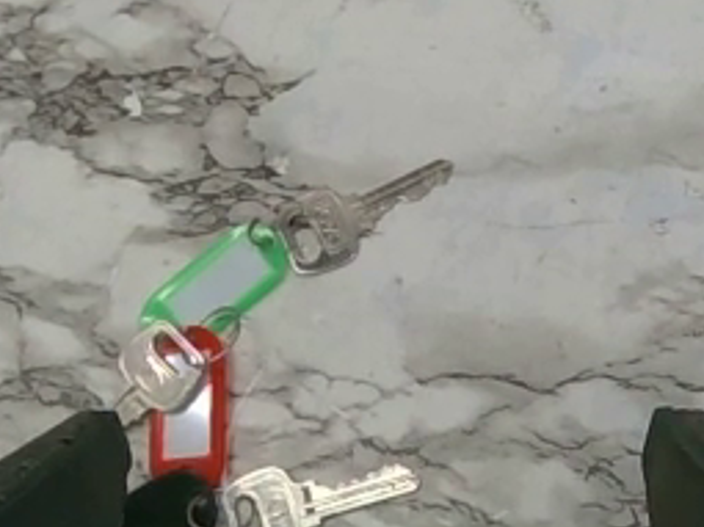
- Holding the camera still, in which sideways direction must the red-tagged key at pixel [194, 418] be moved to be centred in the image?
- right
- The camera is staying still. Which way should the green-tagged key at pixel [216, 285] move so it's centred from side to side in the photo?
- right
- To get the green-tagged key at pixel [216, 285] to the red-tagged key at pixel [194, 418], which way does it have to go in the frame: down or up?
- down
